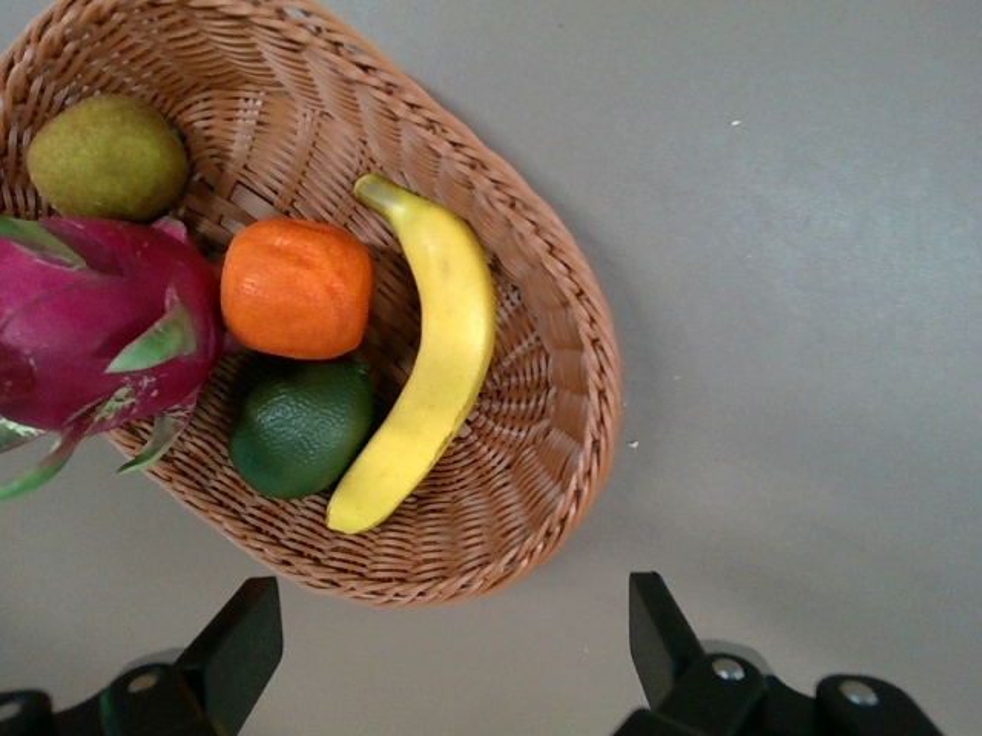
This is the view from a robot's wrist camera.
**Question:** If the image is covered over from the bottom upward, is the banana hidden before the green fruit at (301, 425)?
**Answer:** no

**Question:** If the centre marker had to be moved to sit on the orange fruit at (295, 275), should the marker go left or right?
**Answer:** left

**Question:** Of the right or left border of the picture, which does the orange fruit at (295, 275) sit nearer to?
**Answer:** left

